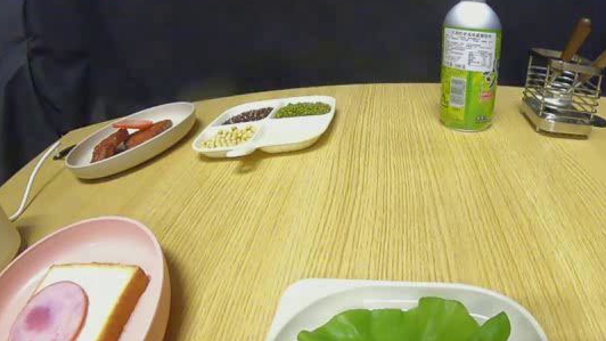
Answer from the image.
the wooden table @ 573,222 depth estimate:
225 millimetres
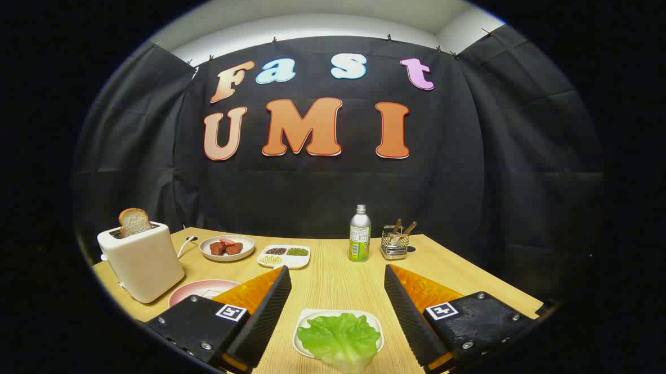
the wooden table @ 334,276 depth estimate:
455 millimetres
